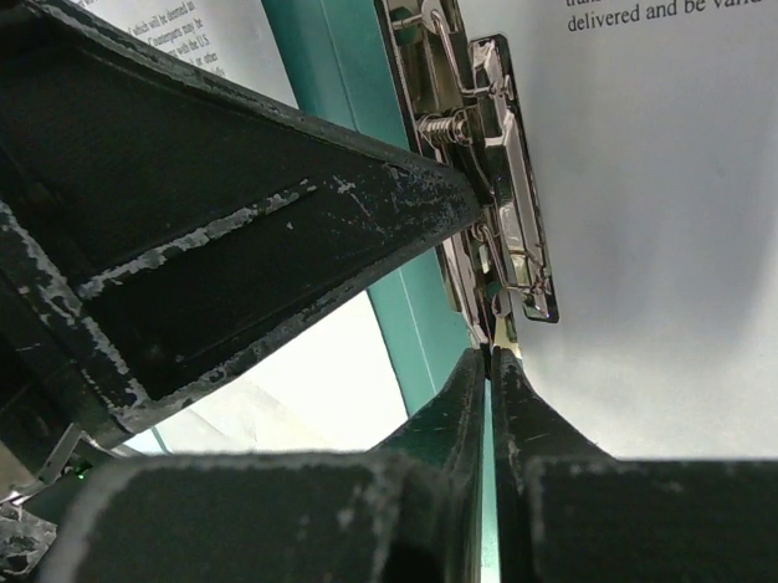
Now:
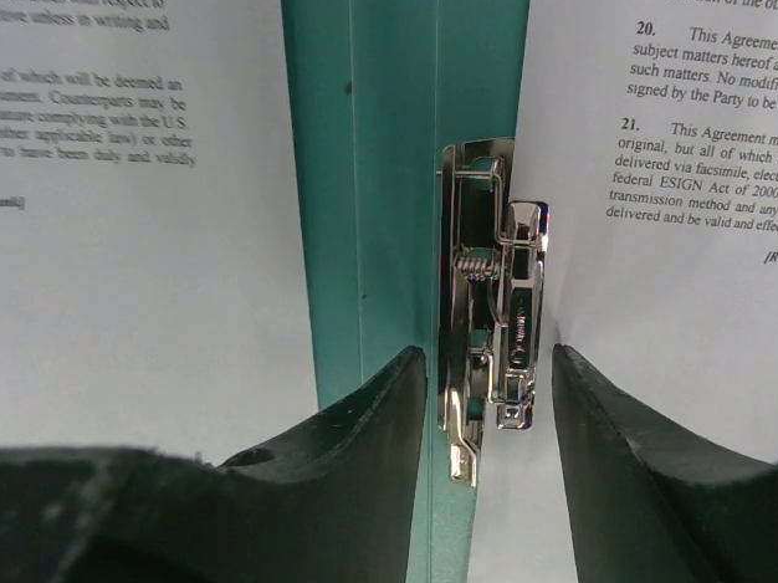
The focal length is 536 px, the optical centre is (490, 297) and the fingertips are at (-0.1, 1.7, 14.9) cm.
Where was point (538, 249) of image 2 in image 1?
[506, 96]
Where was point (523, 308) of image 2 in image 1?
[502, 171]
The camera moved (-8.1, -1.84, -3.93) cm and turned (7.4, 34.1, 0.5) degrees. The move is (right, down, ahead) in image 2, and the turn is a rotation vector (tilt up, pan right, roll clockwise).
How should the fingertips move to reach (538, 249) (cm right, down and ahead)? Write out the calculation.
Match in image 1: (506, 96)
Lens distortion: small
Without the rotation = (506, 96) rotated by (-7.4, -34.1, -0.5) degrees = (155, 147)
Disparity in x = 155 − 538 = -383 px
Pixels from centre = 155 − 490 = -335 px
Depth = (focal length × move right − pixels from centre × move ahead) ÷ disparity = (536 × (-8.1) − (-335) × (-3.93)) ÷ (-383) = (-4341.6 − 1316.55) ÷ (-383) = -5658.15 ÷ (-383) = 14.8 cm
Right of the camera = (x − centre x) × depth ÷ focal length = (538 − 490) × 14.8 ÷ 536 = 1.3 cm
Down from the camera = (y − centre y) × depth ÷ focal length = (249 − 297) × 14.8 ÷ 536 = -1.3 cm
From the fingertips = (right, down, depth) − fingertips = (1.3, -1.3, 14.8) − (-0.1, 1.7, 14.9) = (1.4, -3.0, -0.1) cm
If I closed now, would that point be between the fingertips? no
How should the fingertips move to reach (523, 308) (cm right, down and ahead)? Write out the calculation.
Match in image 1: (502, 171)
Lens distortion: small
Without the rotation = (502, 171) rotated by (-7.4, -34.1, -0.5) degrees = (147, 229)
Disparity in x = 147 − 523 = -376 px
Pixels from centre = 147 − 490 = -343 px
Depth = (focal length × move right − pixels from centre × move ahead) ÷ disparity = (536 × (-8.1) − (-343) × (-3.93)) ÷ (-376) = (-4341.6 − 1347.99) ÷ (-376) = -5689.59 ÷ (-376) = 15.1 cm
Right of the camera = (x − centre x) × depth ÷ focal length = (523 − 490) × 15.1 ÷ 536 = 0.9 cm
Down from the camera = (y − centre y) × depth ÷ focal length = (308 − 297) × 15.1 ÷ 536 = 0.3 cm
From the fingertips = (right, down, depth) − fingertips = (0.9, 0.3, 15.1) − (-0.1, 1.7, 14.9) = (1.0, -1.4, 0.2) cm
If I closed now, would that point be between the fingertips? maybe
